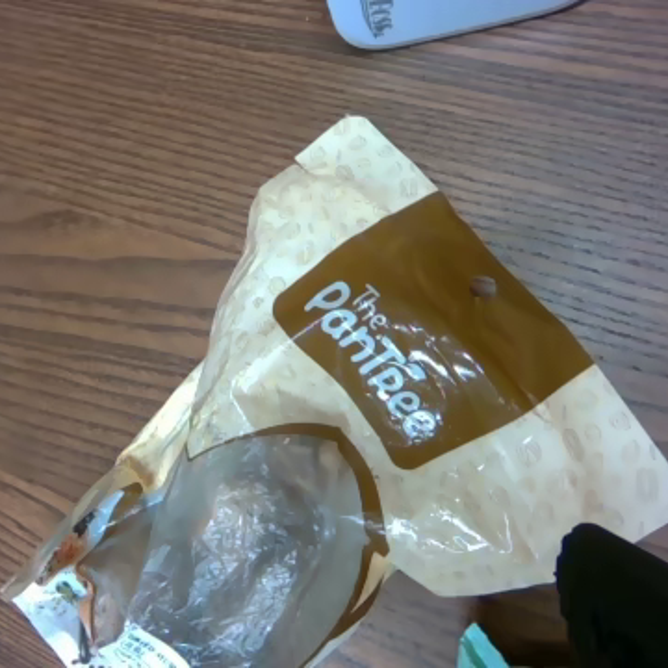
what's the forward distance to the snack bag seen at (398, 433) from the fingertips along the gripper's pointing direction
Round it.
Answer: 7 centimeters
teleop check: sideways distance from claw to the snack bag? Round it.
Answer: Right 4 centimeters
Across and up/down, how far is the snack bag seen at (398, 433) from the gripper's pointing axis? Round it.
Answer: Right 4 centimeters, then down 3 centimeters
